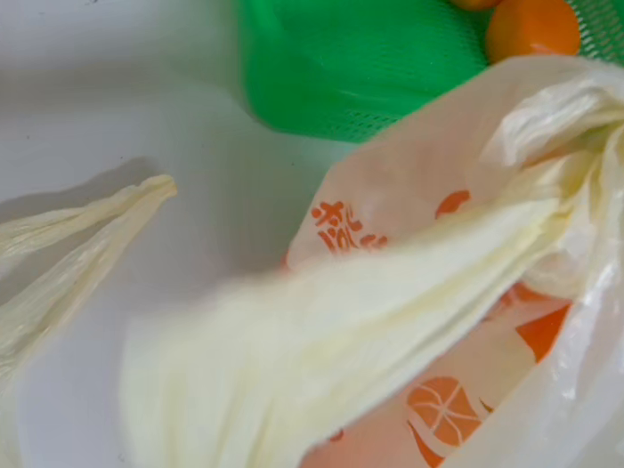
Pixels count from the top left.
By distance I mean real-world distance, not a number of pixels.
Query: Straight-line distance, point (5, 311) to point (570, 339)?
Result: About 26.7 centimetres, straight-line.
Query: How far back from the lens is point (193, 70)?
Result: Somewhere near 42.0 centimetres.
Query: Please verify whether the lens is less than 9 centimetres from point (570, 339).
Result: no
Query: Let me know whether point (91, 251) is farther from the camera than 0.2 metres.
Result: yes
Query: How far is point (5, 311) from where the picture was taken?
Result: I'd say 29.8 centimetres.
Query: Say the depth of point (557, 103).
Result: Point (557, 103) sits about 15.3 centimetres away.
